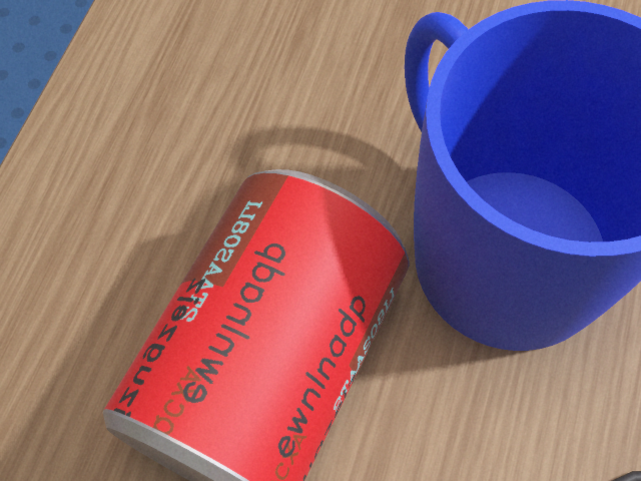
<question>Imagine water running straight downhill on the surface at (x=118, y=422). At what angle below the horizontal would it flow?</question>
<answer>58°</answer>
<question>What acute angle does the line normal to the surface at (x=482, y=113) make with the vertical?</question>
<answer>88°</answer>
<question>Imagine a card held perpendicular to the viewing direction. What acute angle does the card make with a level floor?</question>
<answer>25°</answer>
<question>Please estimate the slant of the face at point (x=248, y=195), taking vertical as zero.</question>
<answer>47°</answer>
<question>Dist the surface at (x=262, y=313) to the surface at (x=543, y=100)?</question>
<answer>14.3 cm</answer>
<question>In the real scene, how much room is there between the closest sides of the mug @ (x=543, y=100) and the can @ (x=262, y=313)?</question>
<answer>0.6 cm</answer>
